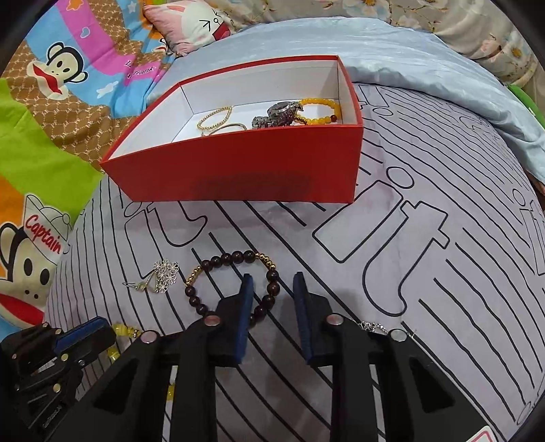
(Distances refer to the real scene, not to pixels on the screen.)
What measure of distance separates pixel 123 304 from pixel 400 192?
24.7 centimetres

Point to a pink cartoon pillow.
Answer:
(193, 24)

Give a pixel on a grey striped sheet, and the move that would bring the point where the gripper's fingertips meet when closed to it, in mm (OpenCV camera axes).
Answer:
(425, 272), offset (99, -8, -19)

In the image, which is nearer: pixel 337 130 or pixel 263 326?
pixel 337 130

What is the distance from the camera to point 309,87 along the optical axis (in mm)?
224

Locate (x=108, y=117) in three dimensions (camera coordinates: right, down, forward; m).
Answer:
(-0.363, -0.245, 0.306)

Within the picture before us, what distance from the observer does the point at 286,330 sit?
114mm

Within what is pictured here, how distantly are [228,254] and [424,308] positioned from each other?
135 mm

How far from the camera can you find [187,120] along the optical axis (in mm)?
272

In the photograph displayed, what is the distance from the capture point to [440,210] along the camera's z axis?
0.420 feet

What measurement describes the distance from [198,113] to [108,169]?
0.18 m

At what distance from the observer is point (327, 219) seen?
14.3 centimetres

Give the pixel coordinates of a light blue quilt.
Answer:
(391,44)

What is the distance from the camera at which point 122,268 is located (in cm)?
15.8

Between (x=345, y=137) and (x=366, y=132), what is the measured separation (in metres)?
0.12

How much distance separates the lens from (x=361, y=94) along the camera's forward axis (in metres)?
0.23

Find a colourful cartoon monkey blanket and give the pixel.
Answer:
[61,88]

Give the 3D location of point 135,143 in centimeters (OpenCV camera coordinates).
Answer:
(-15.8, -9.8, 19.0)

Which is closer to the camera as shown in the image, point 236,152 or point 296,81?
point 236,152

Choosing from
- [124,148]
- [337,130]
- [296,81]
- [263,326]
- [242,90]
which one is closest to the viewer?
[337,130]

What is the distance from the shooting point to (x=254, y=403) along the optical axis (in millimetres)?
93
